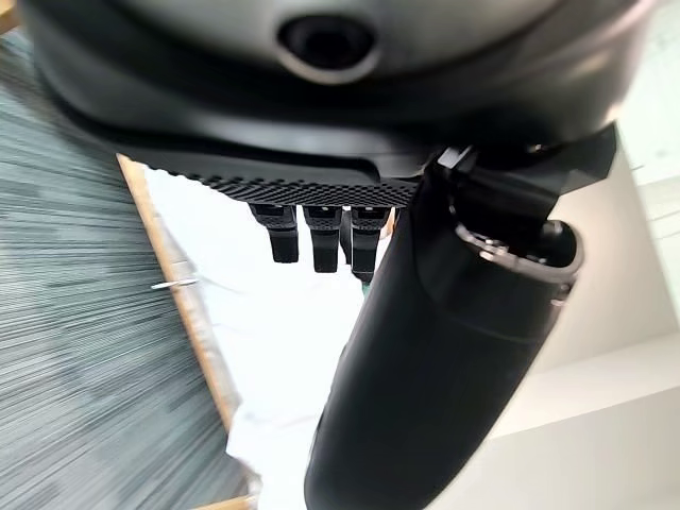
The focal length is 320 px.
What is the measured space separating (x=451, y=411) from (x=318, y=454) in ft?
0.138

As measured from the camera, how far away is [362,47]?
4.4 cm

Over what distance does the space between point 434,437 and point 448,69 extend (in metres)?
0.068

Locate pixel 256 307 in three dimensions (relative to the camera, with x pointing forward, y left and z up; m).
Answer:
(0.635, 0.195, -0.079)

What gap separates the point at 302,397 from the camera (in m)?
0.654

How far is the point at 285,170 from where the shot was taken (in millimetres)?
64

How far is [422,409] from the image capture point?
0.217 ft

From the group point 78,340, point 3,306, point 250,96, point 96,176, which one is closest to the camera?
point 250,96

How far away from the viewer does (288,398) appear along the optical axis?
0.653 m

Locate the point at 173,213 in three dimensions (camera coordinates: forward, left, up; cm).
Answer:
(64.0, 36.0, 10.8)

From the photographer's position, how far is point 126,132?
0.053 meters

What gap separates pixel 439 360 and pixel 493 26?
0.052m

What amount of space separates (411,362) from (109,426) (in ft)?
3.136

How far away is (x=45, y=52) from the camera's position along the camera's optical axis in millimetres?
43

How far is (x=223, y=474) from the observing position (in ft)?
3.373

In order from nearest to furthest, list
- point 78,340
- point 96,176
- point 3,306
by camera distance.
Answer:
point 3,306 → point 78,340 → point 96,176

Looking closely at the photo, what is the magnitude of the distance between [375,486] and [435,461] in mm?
16

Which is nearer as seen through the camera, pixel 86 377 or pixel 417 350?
pixel 417 350

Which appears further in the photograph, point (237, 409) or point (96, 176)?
point (96, 176)

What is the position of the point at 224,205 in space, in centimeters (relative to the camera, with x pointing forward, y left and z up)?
(61.7, 25.0, 11.8)

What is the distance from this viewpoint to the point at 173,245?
690 mm

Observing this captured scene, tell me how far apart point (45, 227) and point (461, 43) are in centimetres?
101.4
